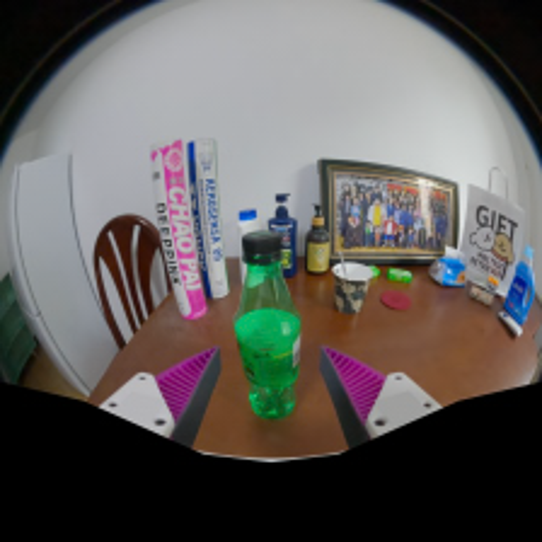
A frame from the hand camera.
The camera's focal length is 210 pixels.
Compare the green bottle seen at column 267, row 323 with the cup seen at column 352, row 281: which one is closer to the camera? the green bottle
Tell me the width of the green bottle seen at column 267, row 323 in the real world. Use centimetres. 5.4 cm
